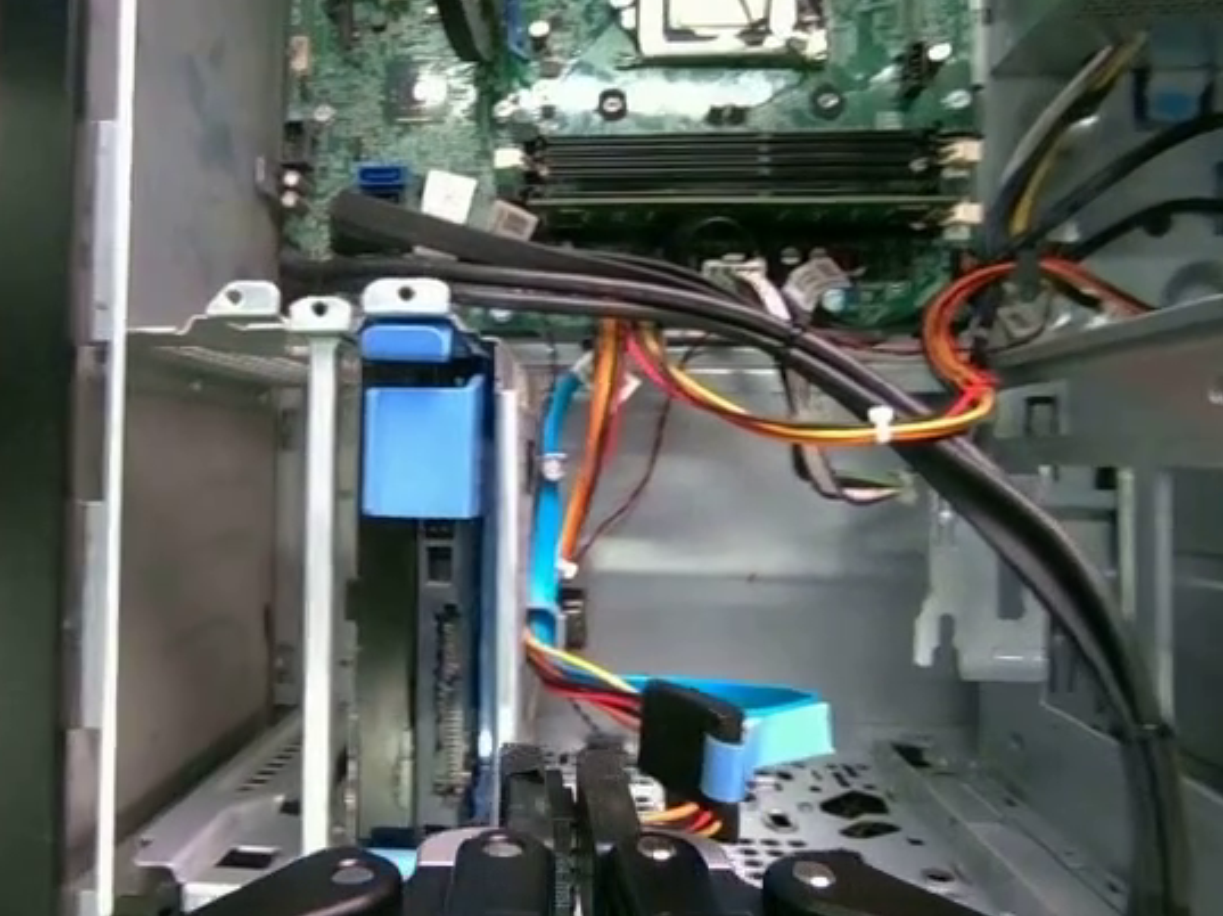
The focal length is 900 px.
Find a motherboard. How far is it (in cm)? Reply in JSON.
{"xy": [693, 67], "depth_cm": 31.9}
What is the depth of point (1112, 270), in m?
0.312
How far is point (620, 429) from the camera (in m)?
0.334
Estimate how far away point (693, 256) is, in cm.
30.2
